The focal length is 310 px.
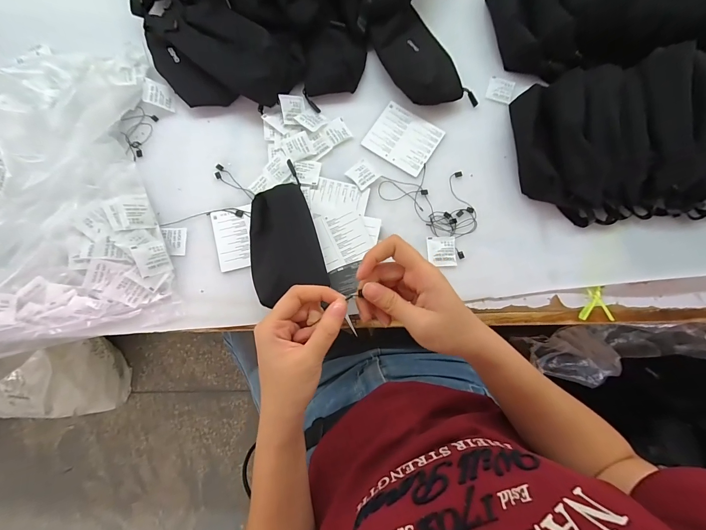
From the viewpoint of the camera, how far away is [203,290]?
0.431 m

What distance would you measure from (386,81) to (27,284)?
0.562m

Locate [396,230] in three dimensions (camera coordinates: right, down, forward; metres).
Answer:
(0.064, -0.051, 0.451)

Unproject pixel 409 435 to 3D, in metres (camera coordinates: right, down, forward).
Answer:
(0.057, 0.170, 0.309)

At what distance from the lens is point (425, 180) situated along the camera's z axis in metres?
0.464

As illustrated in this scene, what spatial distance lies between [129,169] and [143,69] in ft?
0.555

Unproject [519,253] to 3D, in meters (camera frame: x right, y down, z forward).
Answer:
(0.245, -0.016, 0.455)

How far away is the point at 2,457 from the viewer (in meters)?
1.148

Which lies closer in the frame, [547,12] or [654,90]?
[654,90]

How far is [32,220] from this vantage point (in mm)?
362

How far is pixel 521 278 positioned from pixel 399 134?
283 millimetres

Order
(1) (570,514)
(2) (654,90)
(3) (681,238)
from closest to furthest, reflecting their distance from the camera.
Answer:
1. (1) (570,514)
2. (2) (654,90)
3. (3) (681,238)

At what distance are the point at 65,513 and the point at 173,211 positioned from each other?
1342 millimetres

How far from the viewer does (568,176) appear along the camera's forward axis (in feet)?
1.375

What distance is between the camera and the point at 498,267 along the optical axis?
44.9 centimetres

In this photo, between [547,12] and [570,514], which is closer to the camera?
[570,514]

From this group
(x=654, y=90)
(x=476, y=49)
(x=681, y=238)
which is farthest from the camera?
(x=476, y=49)

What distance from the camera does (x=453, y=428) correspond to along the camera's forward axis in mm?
303

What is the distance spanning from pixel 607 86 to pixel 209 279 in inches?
23.53

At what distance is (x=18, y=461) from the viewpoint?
1.165m

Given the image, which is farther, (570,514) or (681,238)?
(681,238)

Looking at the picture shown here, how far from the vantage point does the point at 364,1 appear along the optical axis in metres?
0.475

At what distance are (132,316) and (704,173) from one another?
770 millimetres
